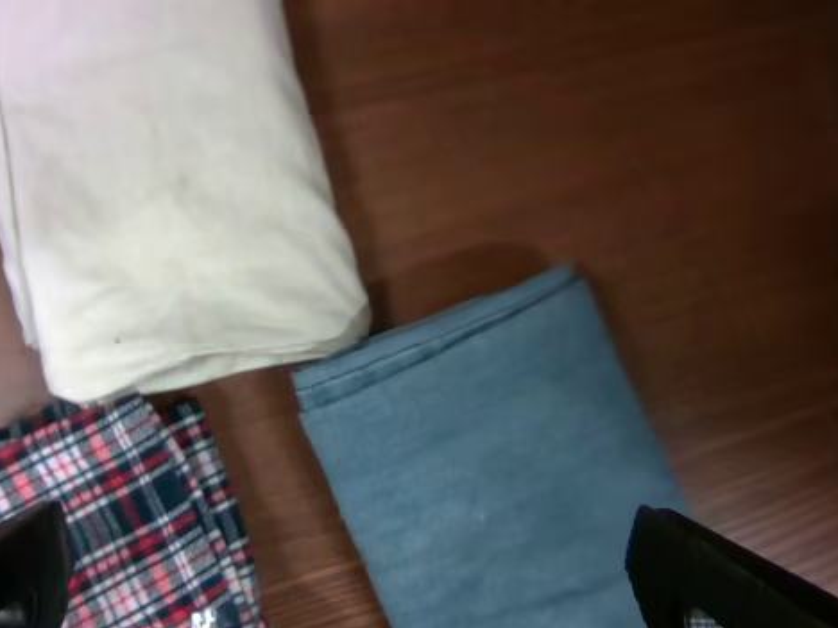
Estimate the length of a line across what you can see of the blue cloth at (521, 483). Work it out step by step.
True size ≈ 16.9 cm
Endpoints: (362, 552), (648, 429)
Size in the image = √((648 - 362)² + (552 - 429)²) = 311 px
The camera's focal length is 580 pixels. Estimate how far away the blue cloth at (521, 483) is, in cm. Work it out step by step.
Distance = focal length · true size / size in the image = 580 · 16.9 / 311 = 31.5 cm
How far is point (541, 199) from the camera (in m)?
0.361
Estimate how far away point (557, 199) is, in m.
0.362
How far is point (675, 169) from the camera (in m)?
0.369
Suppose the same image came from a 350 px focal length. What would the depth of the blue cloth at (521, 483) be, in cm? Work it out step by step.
Distance = focal length · true size / size in the image = 350 · 16.9 / 311 = 19.0 cm
